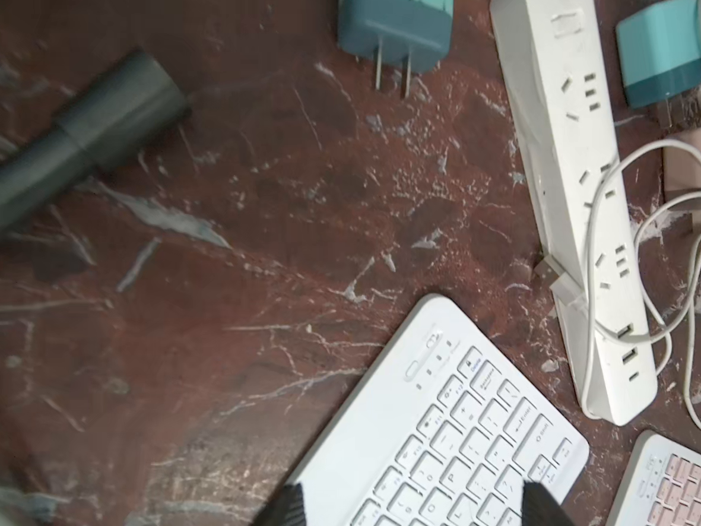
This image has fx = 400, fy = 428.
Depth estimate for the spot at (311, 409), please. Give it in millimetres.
178 mm, roughly.

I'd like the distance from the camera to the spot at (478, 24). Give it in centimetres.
About 18.6 cm from the camera.

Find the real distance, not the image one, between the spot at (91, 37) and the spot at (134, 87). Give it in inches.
Around 1.3 in, point to point.

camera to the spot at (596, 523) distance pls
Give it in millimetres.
Somewhere near 239 mm.

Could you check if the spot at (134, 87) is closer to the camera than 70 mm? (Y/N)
N

